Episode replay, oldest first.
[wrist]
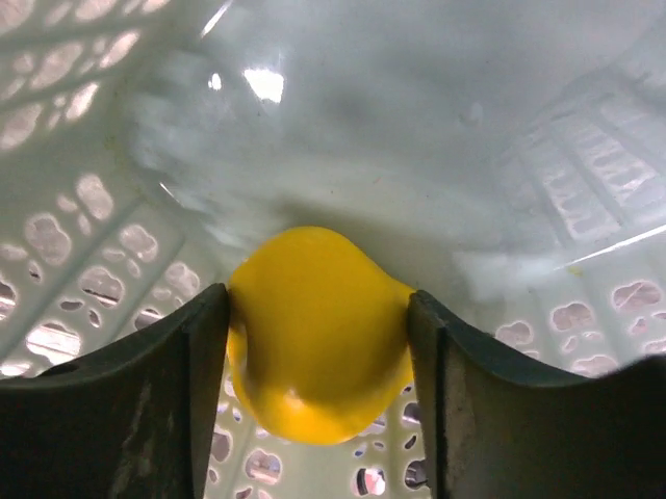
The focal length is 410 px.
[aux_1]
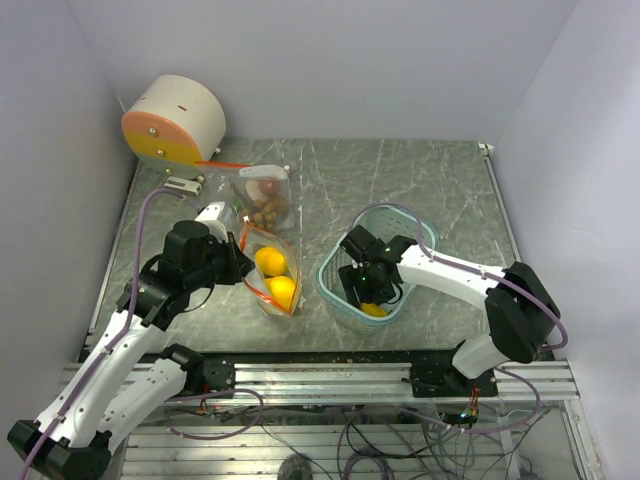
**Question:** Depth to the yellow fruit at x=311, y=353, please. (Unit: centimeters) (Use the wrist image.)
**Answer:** 12.4 cm

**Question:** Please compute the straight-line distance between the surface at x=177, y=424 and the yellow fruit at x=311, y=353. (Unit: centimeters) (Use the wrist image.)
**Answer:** 4.4 cm

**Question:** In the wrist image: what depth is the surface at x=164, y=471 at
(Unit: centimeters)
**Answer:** 8.3 cm

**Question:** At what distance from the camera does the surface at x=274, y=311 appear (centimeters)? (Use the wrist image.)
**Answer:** 12.8 cm

